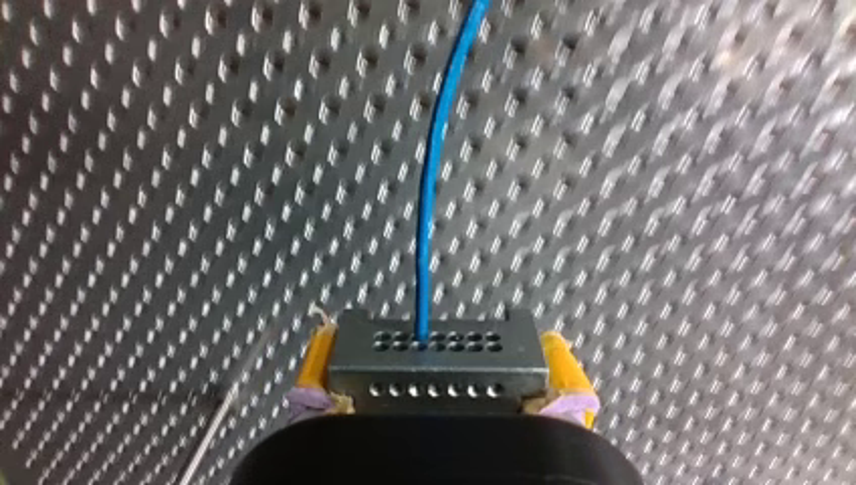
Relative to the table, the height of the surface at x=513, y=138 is 0 millimeters.
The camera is 246 millimeters above the table.
